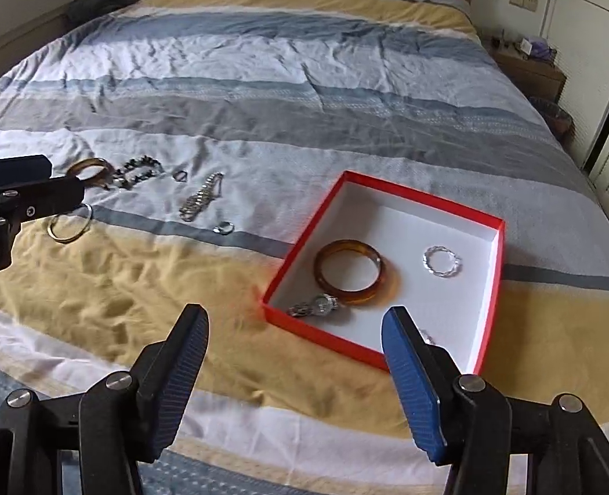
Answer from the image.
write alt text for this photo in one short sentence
A robot gripper reaches over a bed with jewellery scattered on it and in an open box.
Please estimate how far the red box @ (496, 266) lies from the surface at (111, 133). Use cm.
62.5
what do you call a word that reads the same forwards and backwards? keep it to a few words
a palindrome
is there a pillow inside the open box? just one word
no
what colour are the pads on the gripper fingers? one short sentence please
The pads on the gripper fingers are blue.
